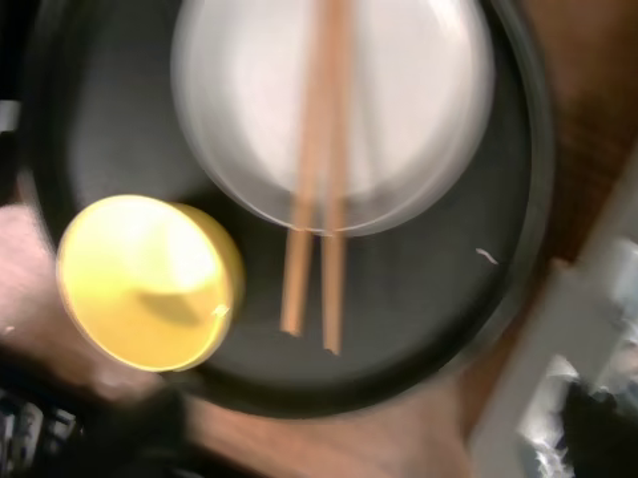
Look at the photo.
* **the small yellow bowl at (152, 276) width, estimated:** 12.3 cm
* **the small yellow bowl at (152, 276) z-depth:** 33.2 cm
